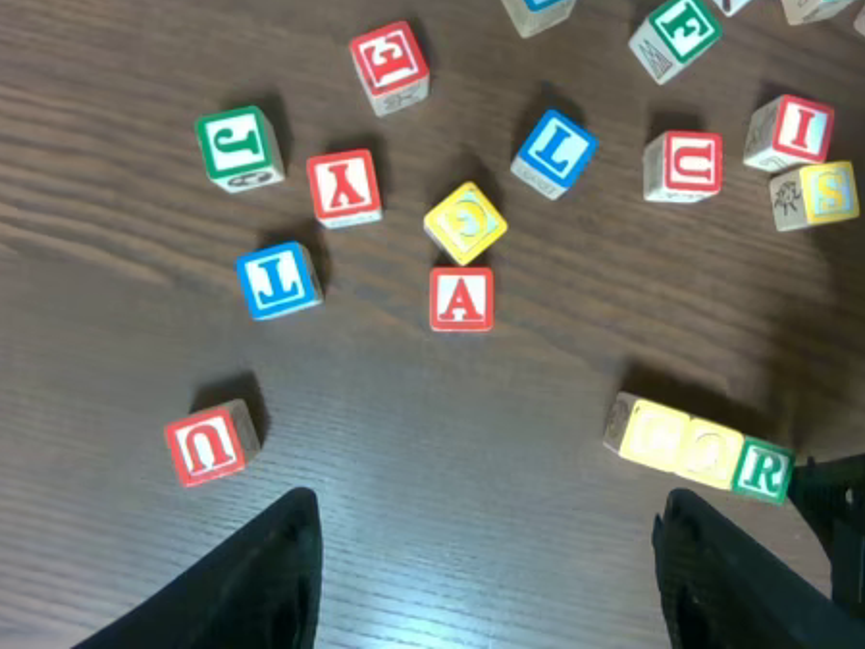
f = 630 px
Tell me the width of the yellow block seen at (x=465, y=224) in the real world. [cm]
3.2 centimeters

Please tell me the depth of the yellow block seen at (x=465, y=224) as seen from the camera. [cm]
30.4 centimeters

